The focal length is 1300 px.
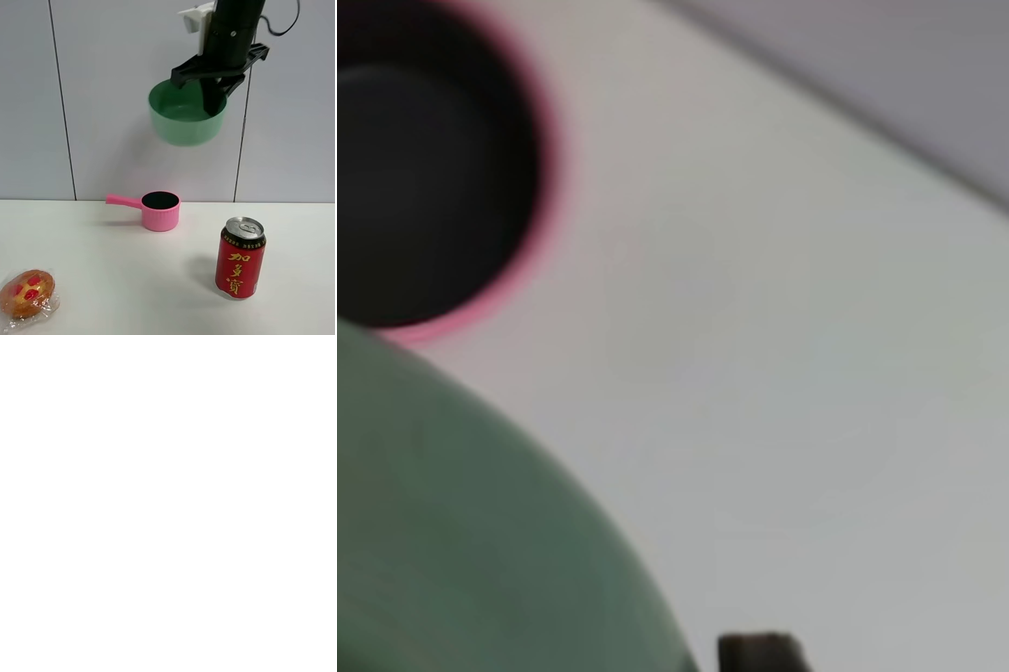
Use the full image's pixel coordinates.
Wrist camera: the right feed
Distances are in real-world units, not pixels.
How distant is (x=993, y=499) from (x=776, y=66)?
0.15 m

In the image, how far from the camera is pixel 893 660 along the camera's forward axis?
0.37 metres

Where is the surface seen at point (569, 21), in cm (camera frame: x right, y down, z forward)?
(-3.1, -9.6, 41.0)

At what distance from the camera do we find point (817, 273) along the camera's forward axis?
1.324 ft

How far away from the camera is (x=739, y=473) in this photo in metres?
0.39

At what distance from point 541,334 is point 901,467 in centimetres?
11.5

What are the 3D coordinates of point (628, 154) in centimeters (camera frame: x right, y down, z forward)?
(-1.3, -5.5, 40.4)

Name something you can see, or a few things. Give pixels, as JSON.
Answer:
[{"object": "green bowl", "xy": [358, 603]}]

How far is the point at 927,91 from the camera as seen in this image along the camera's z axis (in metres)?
0.37

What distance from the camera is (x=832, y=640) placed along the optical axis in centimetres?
37.3

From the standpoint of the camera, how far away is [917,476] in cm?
38.6

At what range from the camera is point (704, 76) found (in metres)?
0.41

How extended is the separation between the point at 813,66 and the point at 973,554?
0.506ft

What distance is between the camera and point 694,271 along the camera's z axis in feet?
1.32

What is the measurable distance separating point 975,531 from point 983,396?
0.04 metres
